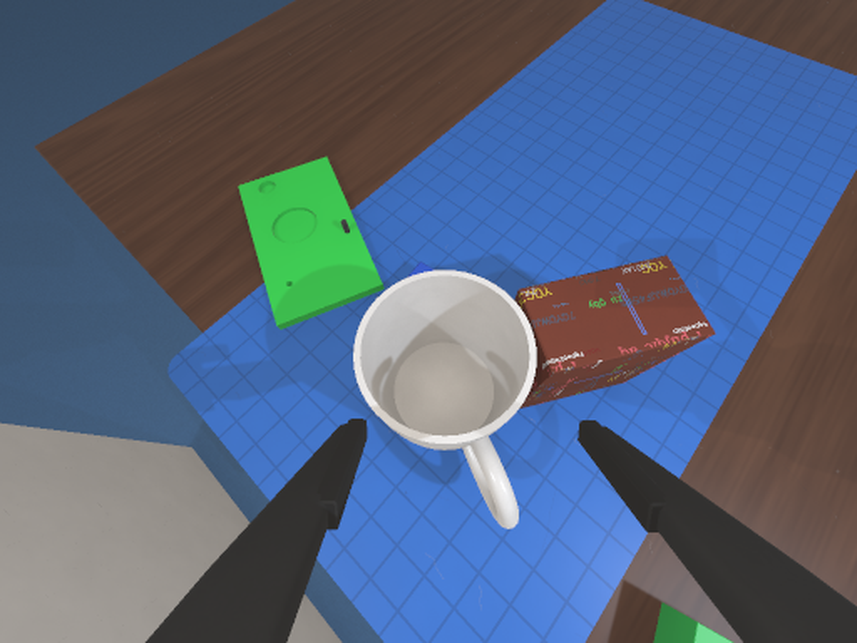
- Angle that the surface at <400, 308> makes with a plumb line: 1°
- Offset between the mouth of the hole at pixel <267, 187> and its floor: 0.5 cm
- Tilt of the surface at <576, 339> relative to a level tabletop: 0°
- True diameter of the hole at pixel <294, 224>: 4.0 cm
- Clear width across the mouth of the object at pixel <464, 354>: 8.1 cm
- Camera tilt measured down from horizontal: 66°
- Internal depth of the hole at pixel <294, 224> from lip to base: 0.4 cm
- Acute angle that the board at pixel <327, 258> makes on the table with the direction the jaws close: 66°
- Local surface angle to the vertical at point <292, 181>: 90°
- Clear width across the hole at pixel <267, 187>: 1.6 cm
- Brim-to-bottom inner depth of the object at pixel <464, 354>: 8.6 cm
